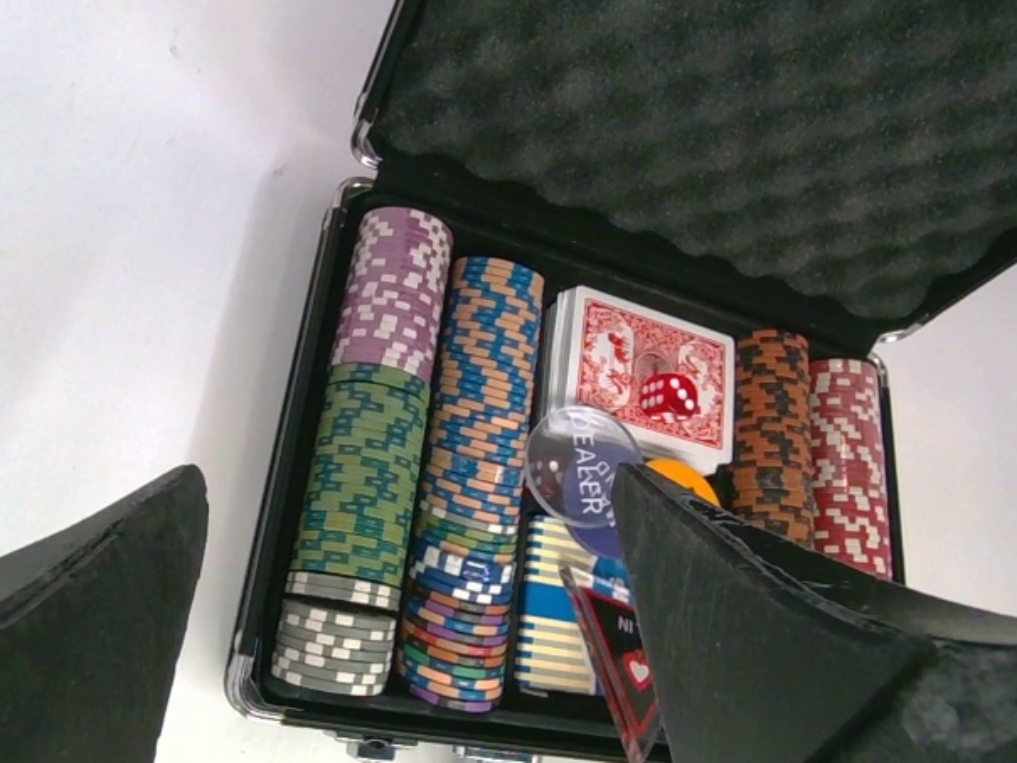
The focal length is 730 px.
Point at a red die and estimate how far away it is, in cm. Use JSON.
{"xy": [669, 394], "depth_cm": 30.8}
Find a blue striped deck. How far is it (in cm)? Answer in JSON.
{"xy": [551, 605], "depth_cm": 28.0}
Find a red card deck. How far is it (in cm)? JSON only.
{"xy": [637, 361], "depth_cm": 32.5}
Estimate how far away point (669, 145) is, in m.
0.296
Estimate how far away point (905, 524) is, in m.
0.395
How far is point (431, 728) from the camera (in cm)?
24.3
